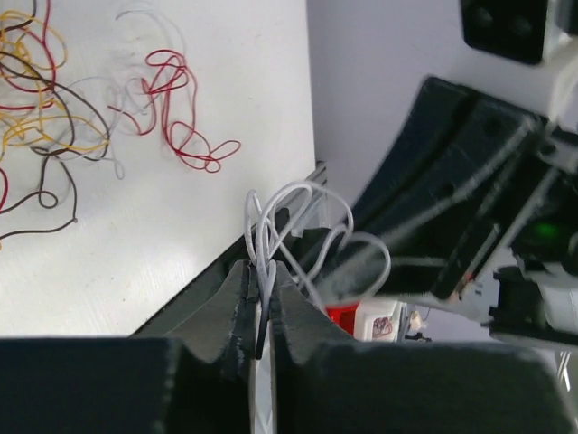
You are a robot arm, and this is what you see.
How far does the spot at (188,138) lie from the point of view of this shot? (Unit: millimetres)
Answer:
about 445 mm
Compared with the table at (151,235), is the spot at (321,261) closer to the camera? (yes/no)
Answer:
yes
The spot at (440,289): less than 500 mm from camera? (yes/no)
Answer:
yes
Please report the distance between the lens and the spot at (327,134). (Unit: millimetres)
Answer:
about 818 mm
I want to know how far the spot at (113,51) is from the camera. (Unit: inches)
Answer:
about 13.4 in
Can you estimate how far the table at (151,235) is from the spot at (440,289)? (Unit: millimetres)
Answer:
about 303 mm
